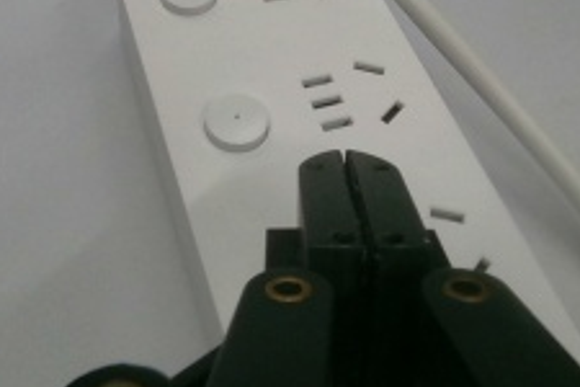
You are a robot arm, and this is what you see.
**Question:** need width of the round button @ (235, 114)
**Answer:** 1.4 centimetres

**Question:** Guess how far the power strip is from the lens.
1) 13.5 centimetres
2) 8.1 centimetres
**Answer:** 1

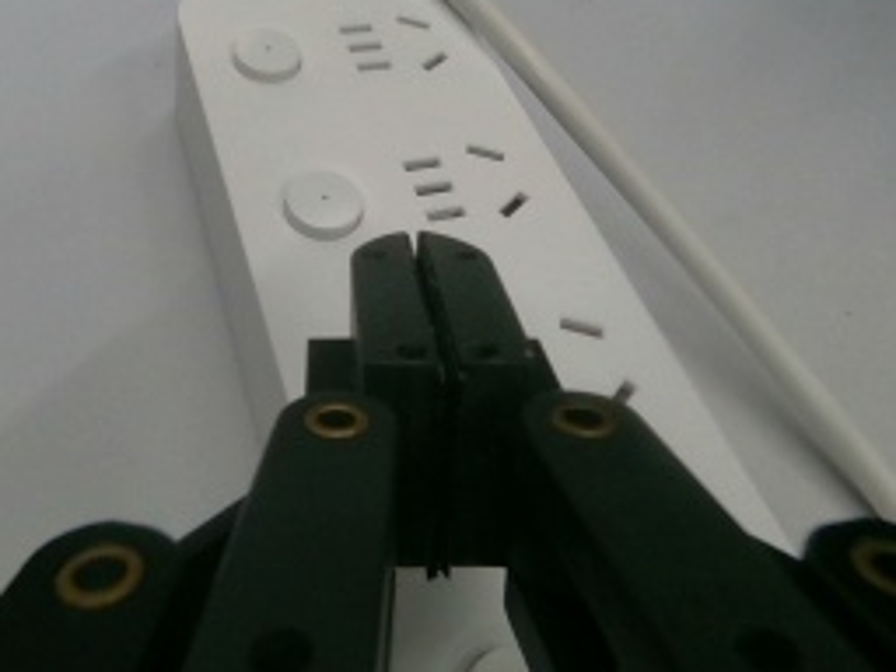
**Question:** Guess how far the round button @ (323, 197) is from the lens.
1) 27.1 centimetres
2) 13.9 centimetres
**Answer:** 2

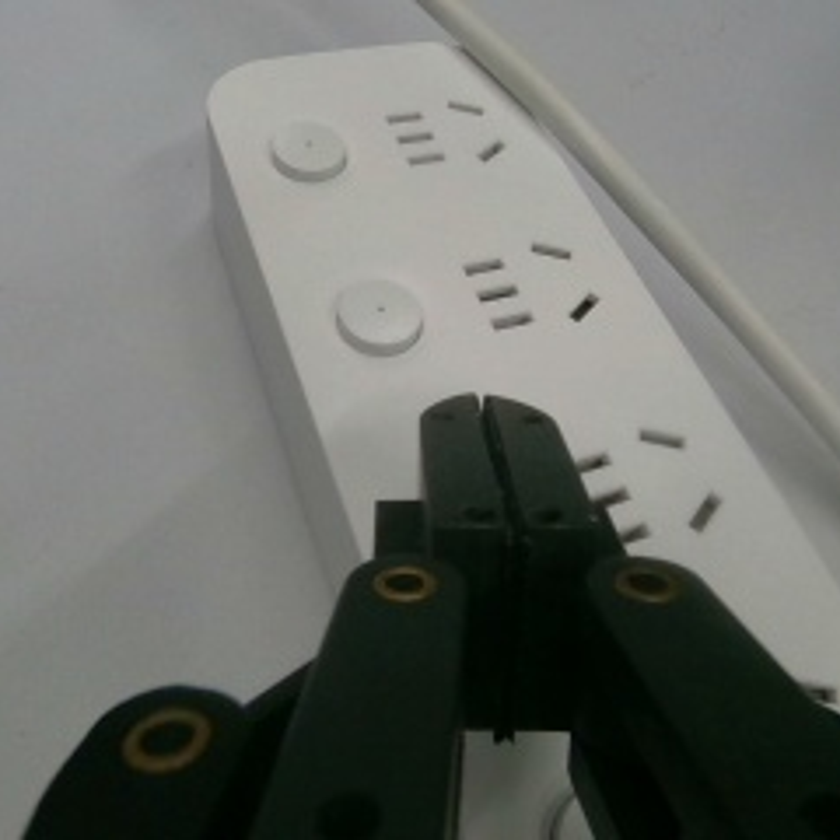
**Question:** Guess how far the round button @ (379, 313) is from the lens.
1) 37.1 centimetres
2) 21.7 centimetres
3) 12.7 centimetres
**Answer:** 3

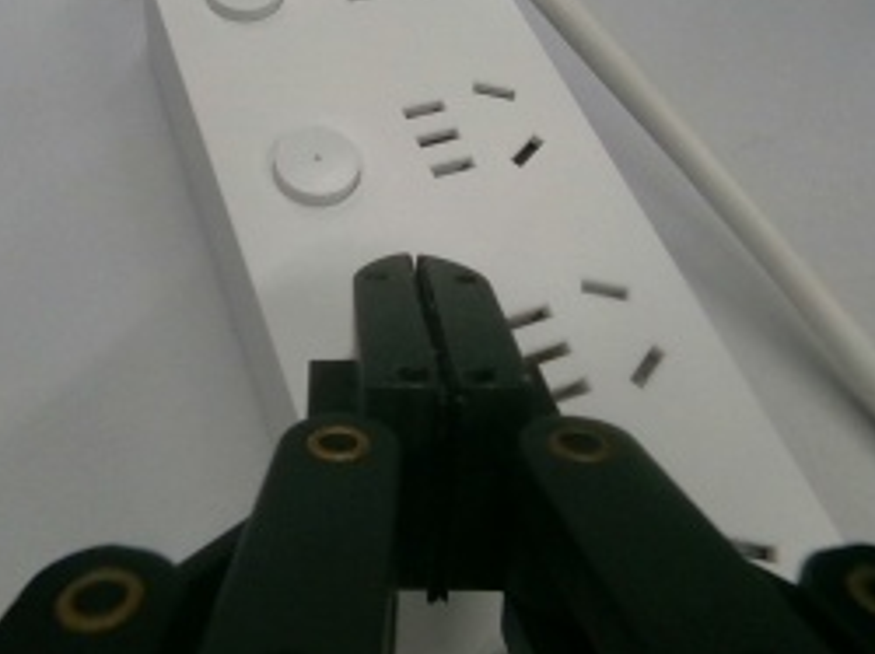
**Question:** Guess how far the round button @ (316, 162) is from the lens.
1) 12.4 centimetres
2) 20.9 centimetres
**Answer:** 1

